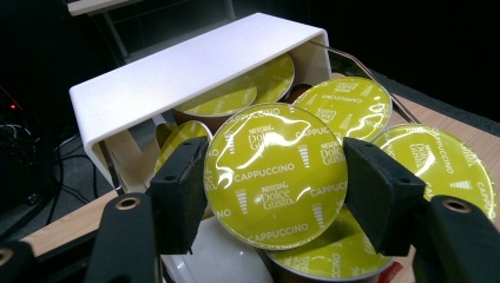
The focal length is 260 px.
What are the coordinates, in cm, of the yellow coffee pod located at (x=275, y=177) in a camera-centered frame with axes x right, y down, z forward?
(0.8, 1.1, 7.9)
